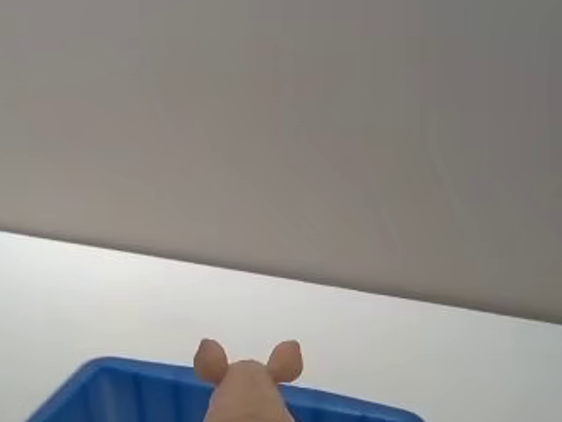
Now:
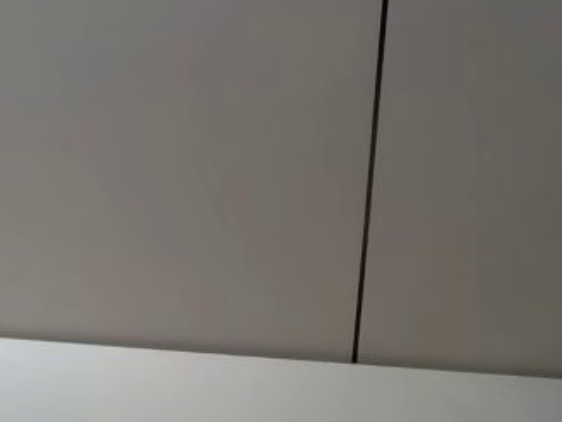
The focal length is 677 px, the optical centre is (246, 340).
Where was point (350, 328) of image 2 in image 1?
out of view
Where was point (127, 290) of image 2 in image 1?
[385, 233]
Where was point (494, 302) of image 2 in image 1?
out of view
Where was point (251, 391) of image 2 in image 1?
[518, 356]
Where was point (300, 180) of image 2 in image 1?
out of view
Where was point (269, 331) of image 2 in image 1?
[541, 292]
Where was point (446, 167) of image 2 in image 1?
out of view
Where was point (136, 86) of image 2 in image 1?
[432, 4]
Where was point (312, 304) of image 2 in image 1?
out of view
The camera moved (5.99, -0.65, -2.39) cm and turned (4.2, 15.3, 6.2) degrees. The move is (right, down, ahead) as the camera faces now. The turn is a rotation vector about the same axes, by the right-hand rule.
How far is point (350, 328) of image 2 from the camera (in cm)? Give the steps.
In image 1: out of view, so can't triangulate
Estimated depth ≈ 57.4 cm
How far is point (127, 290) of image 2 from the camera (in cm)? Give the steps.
In image 1: (385, 233)
Lens distortion: small
With the camera's turn undone = (385, 233) rotated by (-4.2, -15.3, -6.2) degrees = (193, 281)
Parallax in x = 193 - 127 = 66 px
Pixels from centre = 193 - 246 = -53 px
Depth = (focal length * move right - pixels from centre * move ahead) / parallax = (677 * 5.99 - (-53) * (-2.39)) / 66 = (4055.23 - 126.67) / 66 = 3928.56 / 66 = 59.5 cm
